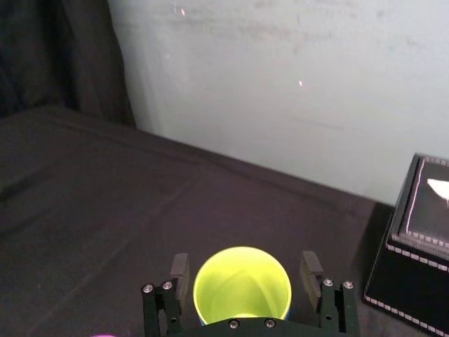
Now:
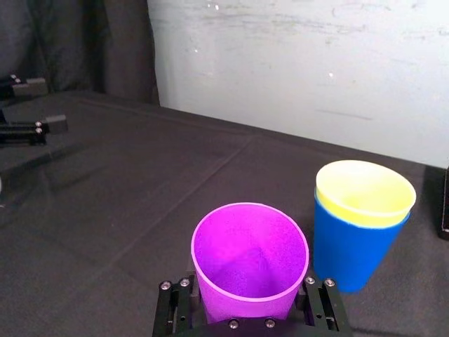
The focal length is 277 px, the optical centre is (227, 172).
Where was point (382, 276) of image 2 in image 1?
out of view
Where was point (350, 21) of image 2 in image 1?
[316, 29]
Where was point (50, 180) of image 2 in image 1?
out of view
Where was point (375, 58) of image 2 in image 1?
[344, 68]
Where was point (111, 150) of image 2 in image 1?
[61, 186]
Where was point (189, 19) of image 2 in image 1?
[157, 24]
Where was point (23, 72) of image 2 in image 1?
out of view
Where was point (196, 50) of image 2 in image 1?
[168, 57]
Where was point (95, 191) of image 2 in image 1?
[33, 241]
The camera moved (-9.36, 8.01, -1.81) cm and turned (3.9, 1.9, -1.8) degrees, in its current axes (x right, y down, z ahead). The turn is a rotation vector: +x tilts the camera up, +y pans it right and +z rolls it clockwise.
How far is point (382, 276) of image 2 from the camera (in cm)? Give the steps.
Match in image 1: out of view, so can't triangulate
Estimated depth ≈ 23.5 cm
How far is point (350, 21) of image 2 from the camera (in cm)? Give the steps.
Match in image 1: (316, 29)
Lens distortion: small
Corrected for the turn = (316, 29) rotated by (-3.9, -1.9, 1.8) degrees = (307, 56)
Parallax in x = 307 − 350 = -43 px
Pixels from centre = 307 − 227 = 80 px
Depth = (focal length × move right − pixels from centre × move ahead) ÷ parallax = (277 × (-9.36) − 80 × (-1.81)) ÷ (-43) = (-2592.72 − (-144.8)) ÷ (-43) = -2447.92 ÷ (-43) = 56.9 cm
